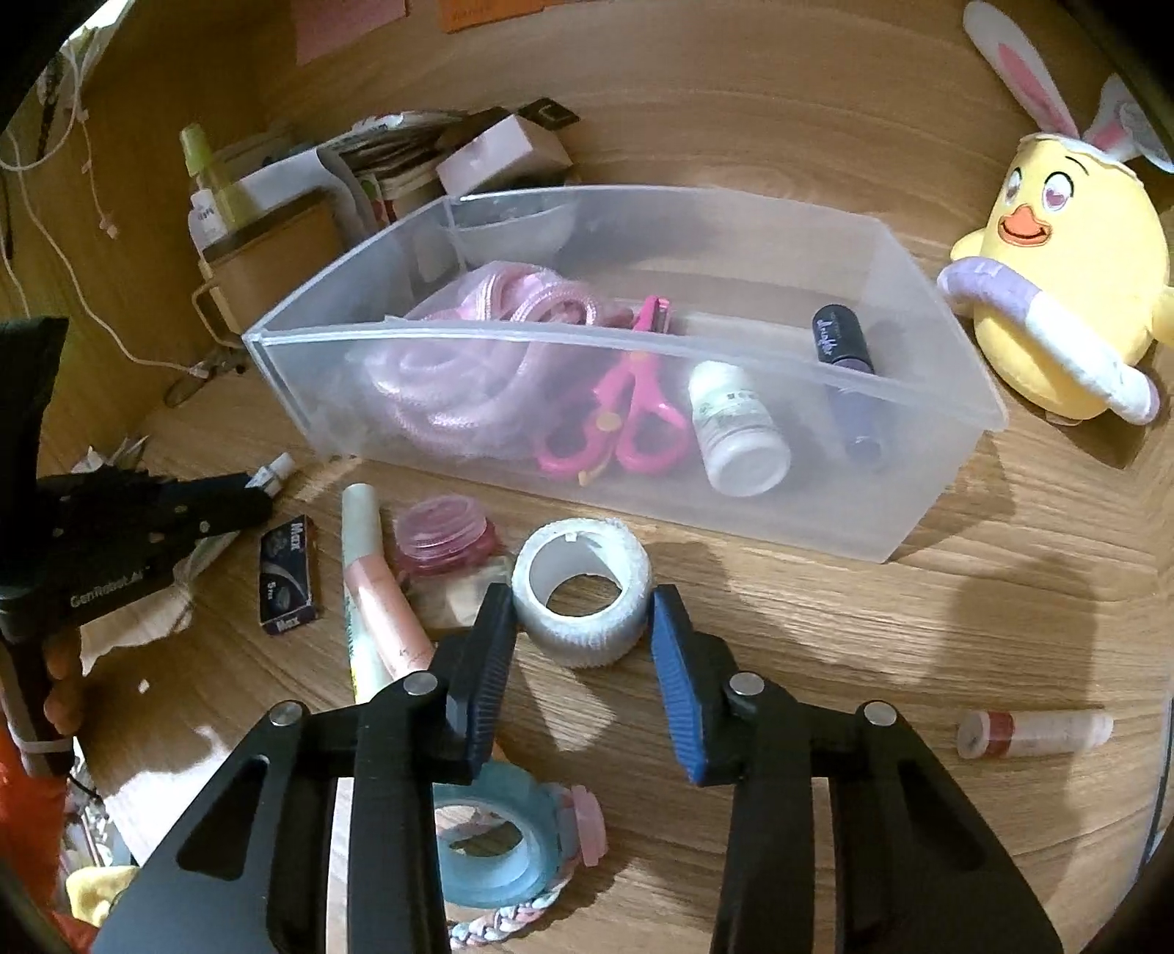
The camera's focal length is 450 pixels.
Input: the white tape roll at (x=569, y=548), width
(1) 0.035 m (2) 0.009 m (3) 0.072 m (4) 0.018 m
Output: (1) 0.035 m
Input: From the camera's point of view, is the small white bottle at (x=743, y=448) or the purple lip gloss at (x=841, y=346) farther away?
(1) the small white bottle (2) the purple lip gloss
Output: (2) the purple lip gloss
